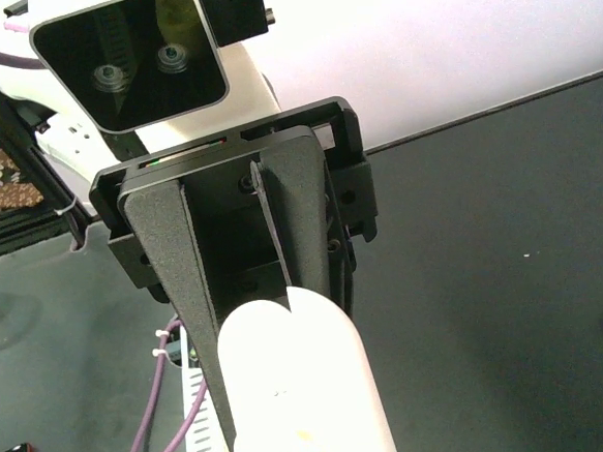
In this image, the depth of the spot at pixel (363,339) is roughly 51.3 cm.
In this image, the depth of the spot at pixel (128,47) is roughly 11.3 cm.
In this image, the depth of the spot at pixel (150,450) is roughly 47.4 cm.
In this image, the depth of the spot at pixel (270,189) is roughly 13.9 cm.
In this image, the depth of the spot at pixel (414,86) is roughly 76.2 cm.
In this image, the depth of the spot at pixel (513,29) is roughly 73.2 cm.
